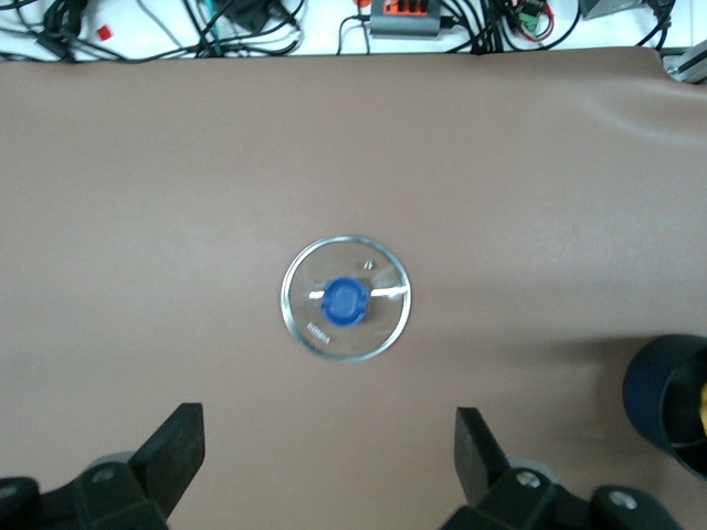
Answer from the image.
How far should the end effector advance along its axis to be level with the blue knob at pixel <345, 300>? About 0.362 m.
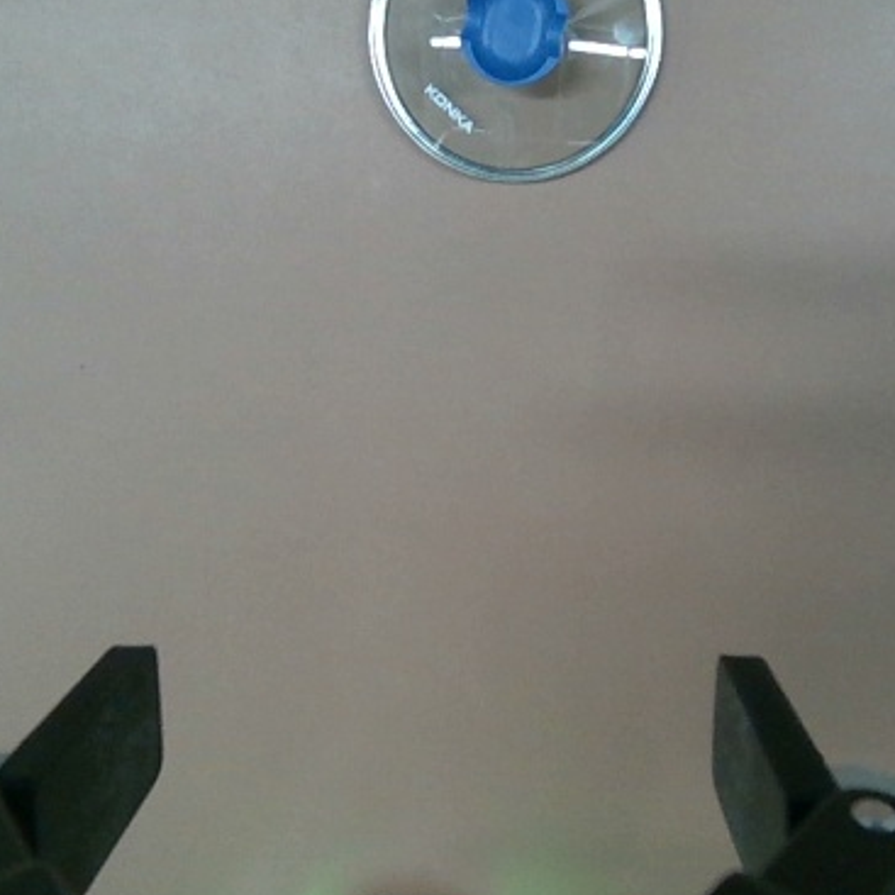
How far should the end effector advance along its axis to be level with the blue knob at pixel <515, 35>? About 0.362 m.
